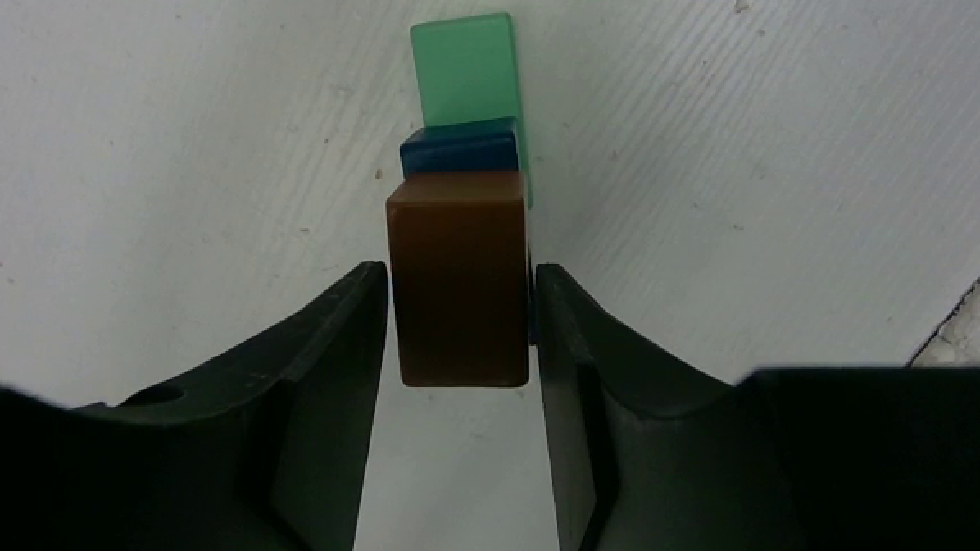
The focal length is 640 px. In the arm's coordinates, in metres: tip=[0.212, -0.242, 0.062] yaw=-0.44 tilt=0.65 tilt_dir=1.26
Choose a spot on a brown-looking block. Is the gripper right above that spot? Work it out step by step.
Brown-looking block: at (454, 223)
Where the gripper would land: (453, 308)
Gap right in the image ≈ 0.002 m
Gap up in the image ≈ 0.022 m
Image right, in the arm's axes = (cos(yaw), sin(yaw)) = (cos(-0.44), sin(-0.44)) = (0.905, -0.426)
Image up, in the arm's axes = (-sin(yaw), cos(yaw)) = (0.426, 0.905)
Move = gap right × image right + gap up × image up = 0.002 × (0.905, -0.426) + 0.022 × (0.426, 0.905) = (0.011, 0.019) m
Target = tip + move = (0.212, -0.242) + (0.011, 0.019) = (0.223, -0.223) m
Length of the move = √(0.011² + 0.019²) = 0.022 m
Lined up (within 0.02 m)? 0.022 ≥ 0.02, so no
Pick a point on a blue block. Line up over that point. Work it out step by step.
Blue block: at (472, 145)
Where the gripper would land: (453, 308)
Gap right in the image ≈ 0.002 m
Gap up in the image ≈ 0.035 m
Image right, in the arm's axes = (cos(yaw), sin(yaw)) = (cos(-0.44), sin(-0.44)) = (0.905, -0.426)
Image up, in the arm's axes = (-sin(yaw), cos(yaw)) = (0.426, 0.905)
Move = gap right × image right + gap up × image up = 0.002 × (0.905, -0.426) + 0.035 × (0.426, 0.905) = (0.017, 0.031) m
Target = tip + move = (0.212, -0.242) + (0.017, 0.031) = (0.229, -0.211) m
Length of the move = √(0.017² + 0.031²) = 0.035 m
Lined up already (within 0.02 m)? 0.035 ≥ 0.02, so no
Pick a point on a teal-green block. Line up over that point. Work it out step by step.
Teal-green block: at (466, 54)
Where the gripper would land: (453, 308)
Gap right in the image ≈ -0.004 m
Gap up in the image ≈ 0.059 m
Image right, in the arm's axes = (cos(yaw), sin(yaw)) = (cos(-0.44), sin(-0.44)) = (0.905, -0.426)
Image up, in the arm's axes = (-sin(yaw), cos(yaw)) = (0.426, 0.905)
Move = gap right × image right + gap up × image up = -0.004 × (0.905, -0.426) + 0.059 × (0.426, 0.905) = (0.022, 0.055) m
Target = tip + move = (0.212, -0.242) + (0.022, 0.055) = (0.234, -0.187) m
Length of the move = √(0.022² + 0.055²) = 0.059 m
Lined up already (within 0.02 m)? 0.059 ≥ 0.02, so no
